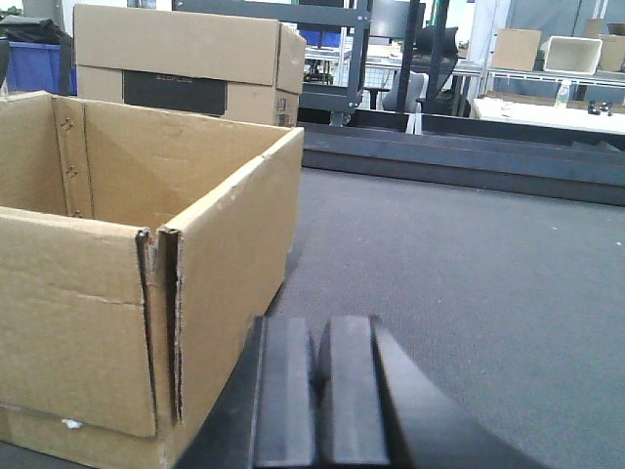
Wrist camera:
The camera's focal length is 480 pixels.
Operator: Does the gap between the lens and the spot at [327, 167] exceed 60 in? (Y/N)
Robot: N.
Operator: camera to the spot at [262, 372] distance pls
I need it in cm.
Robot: 8.8 cm from the camera.
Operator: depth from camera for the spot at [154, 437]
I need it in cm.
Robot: 29.7 cm, roughly.
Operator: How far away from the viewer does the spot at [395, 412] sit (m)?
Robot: Its depth is about 0.074 m.
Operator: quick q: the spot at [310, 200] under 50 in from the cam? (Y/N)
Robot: Y.
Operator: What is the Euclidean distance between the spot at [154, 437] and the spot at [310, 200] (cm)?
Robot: roughly 59.8 cm
